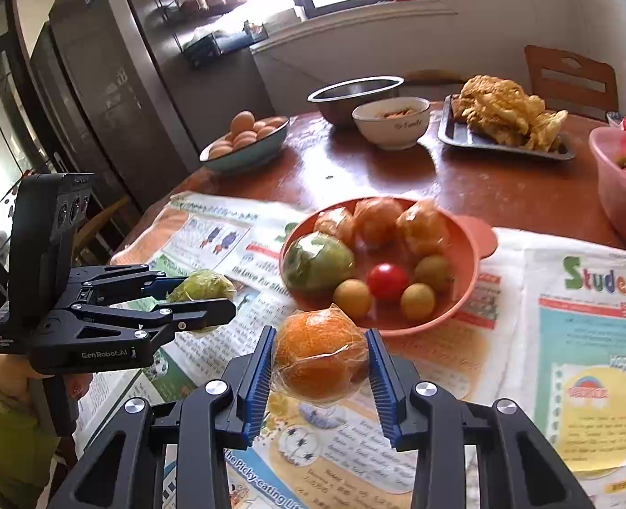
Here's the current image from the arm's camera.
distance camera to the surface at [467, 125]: 35 centimeters
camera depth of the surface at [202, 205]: 41 centimeters
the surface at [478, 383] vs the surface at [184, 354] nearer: the surface at [478, 383]
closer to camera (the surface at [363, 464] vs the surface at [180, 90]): the surface at [363, 464]
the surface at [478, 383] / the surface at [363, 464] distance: 8 centimeters
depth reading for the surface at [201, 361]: 20 centimeters
